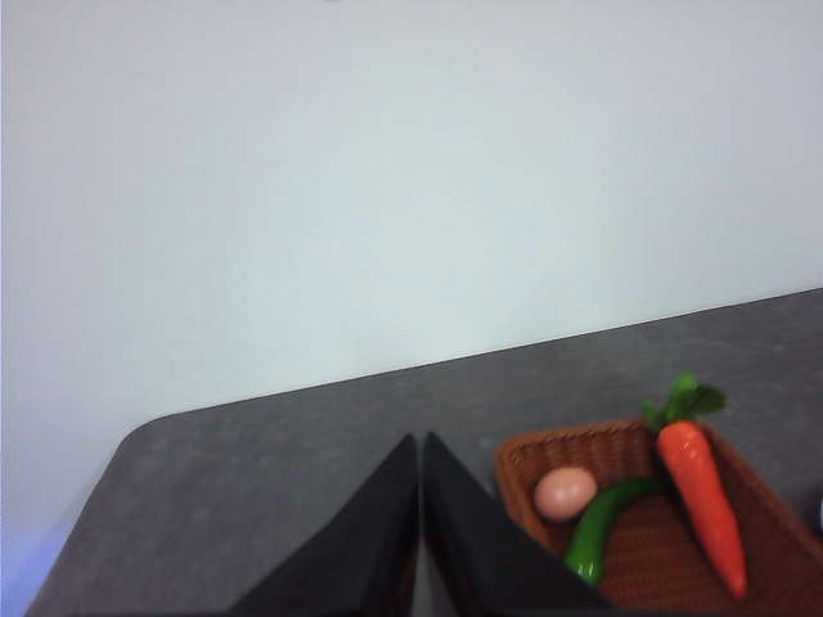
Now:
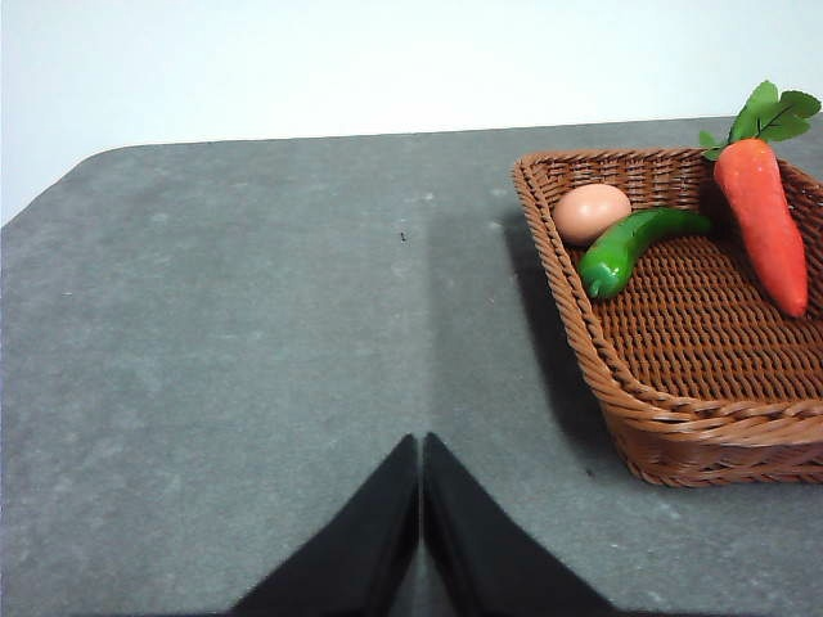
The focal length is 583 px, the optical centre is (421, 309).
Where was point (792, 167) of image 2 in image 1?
[720, 441]
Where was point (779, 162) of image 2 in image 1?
[709, 436]
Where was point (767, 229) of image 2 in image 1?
[705, 512]
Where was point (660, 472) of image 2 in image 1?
out of view
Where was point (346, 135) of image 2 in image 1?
[347, 380]
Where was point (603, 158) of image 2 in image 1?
[568, 438]
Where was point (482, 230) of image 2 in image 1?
hidden
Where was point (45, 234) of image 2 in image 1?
[105, 549]
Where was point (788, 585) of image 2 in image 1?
out of view
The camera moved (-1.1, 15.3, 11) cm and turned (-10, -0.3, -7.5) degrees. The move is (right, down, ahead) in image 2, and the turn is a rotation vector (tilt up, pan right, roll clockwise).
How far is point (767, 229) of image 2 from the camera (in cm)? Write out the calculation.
In image 1: (705, 512)
Lens distortion: small
Corrected for the turn = (705, 512) rotated by (10, 0.3, 7.5) degrees = (674, 437)
Disparity in y = 437 - 229 = 208 px
Pixels from centre = 437 - 309 = 128 px
Depth = (focal length * move down - pixels from centre * move ahead) / disparity = (583 * 15.3 - 128 * 11) / 208 = (8919.9 - 1408) / 208 = 7511.9 / 208 = 36.1 cm
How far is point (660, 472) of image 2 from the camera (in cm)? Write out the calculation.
In image 1: out of view, so can't triangulate
Estimated depth ~ 24.9 cm
